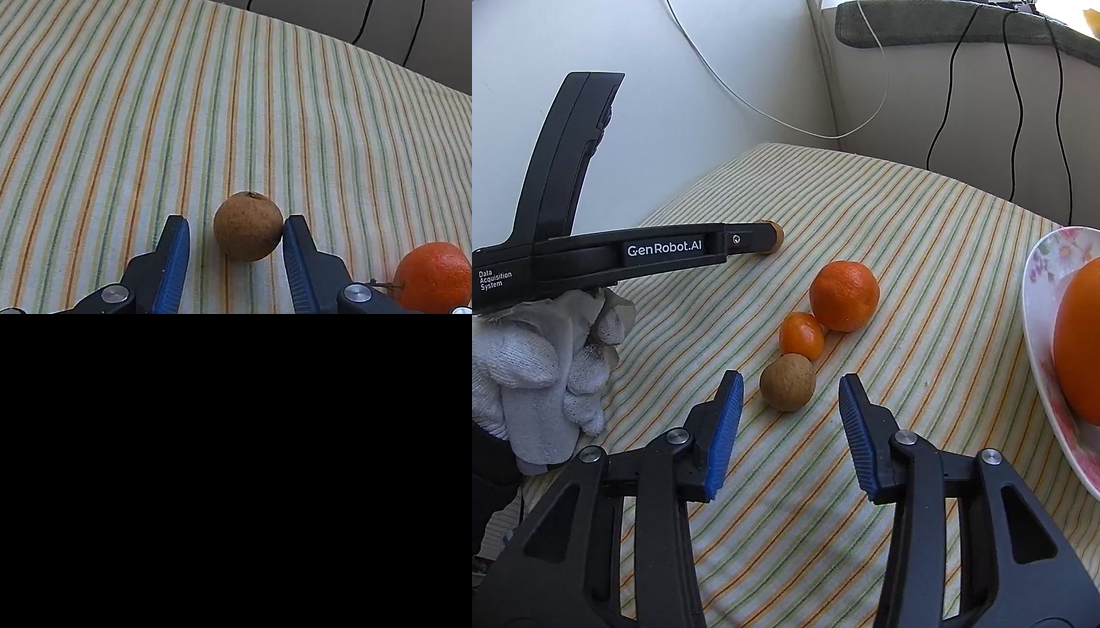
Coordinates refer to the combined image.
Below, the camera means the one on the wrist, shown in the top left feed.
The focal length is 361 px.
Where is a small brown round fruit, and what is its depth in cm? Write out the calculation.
Pixel: (248, 225)
Edge pixels: (224, 252), (272, 200)
Apparent size = √((272 - 224)² + (252 - 200)²) = 71 px
True size ≈ 2.5 cm
Distance from the camera = focal length · true size / apparent size = 361 · 2.5 / 71 = 12.7 cm
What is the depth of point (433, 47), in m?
0.420
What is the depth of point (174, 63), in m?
0.183
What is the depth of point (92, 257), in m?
0.112
